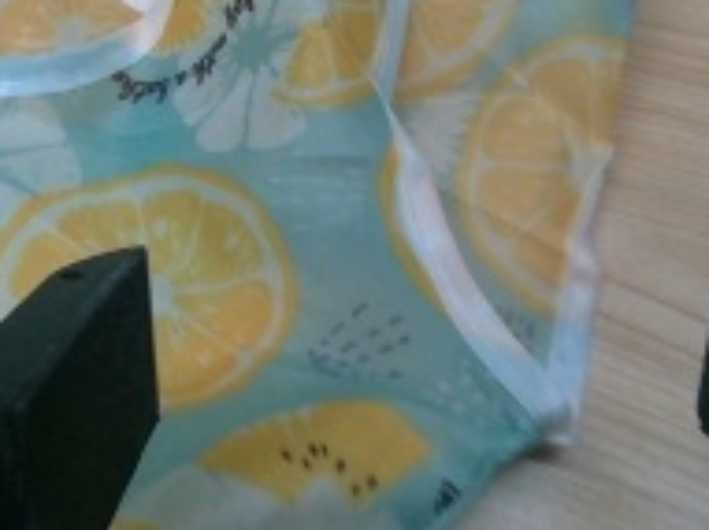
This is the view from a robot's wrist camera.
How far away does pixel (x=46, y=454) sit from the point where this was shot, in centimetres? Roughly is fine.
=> It's about 7cm away.
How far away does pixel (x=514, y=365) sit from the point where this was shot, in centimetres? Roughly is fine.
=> It's about 14cm away.
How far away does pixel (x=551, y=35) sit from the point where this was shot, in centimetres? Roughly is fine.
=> It's about 17cm away.
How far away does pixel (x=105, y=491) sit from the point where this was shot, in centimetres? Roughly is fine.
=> It's about 8cm away.
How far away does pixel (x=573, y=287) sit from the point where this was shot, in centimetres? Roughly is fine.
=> It's about 15cm away.
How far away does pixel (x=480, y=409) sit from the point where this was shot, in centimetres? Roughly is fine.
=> It's about 13cm away.
